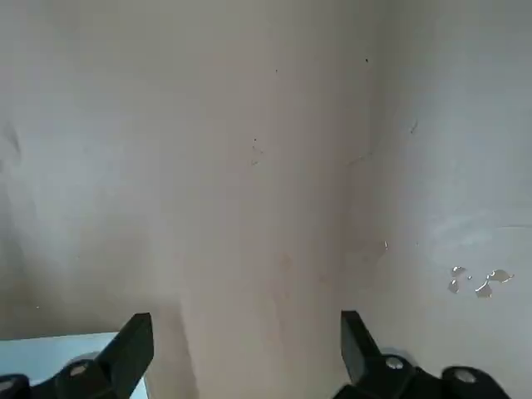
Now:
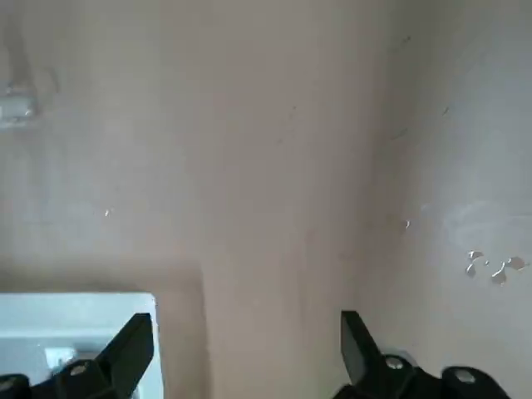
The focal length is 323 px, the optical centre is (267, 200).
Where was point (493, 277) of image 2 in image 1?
[477, 291]
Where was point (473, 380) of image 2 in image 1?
on the gripper
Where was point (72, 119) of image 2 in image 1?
[35, 168]
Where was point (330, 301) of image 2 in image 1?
[312, 325]
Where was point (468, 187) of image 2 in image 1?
[443, 204]
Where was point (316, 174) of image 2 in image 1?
[285, 203]
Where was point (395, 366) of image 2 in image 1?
on the gripper
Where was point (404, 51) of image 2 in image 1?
[363, 73]
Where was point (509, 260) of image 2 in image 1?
[492, 273]
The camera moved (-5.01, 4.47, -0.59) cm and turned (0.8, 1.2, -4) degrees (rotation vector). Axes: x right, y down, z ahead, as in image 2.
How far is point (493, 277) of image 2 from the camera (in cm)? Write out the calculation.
In image 1: (477, 291)
Lens distortion: small
Without the rotation = (477, 291) rotated by (-0.8, -1.2, 4) degrees = (461, 309)
Shift in x = 461 - 493 = -32 px
Pixels from centre = 461 - 267 = 194 px
Depth = (focal length * move right - pixels from centre * move ahead) / shift = (323 * (-5.01) - 194 * (-0.59)) / (-32) = (-1618.23 - (-114.46)) / (-32) = -1503.77 / (-32) = 47.0 cm
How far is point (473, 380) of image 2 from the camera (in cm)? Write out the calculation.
In image 1: it moves with the camera, so can't triangulate
Estimated depth: about 8.7 cm
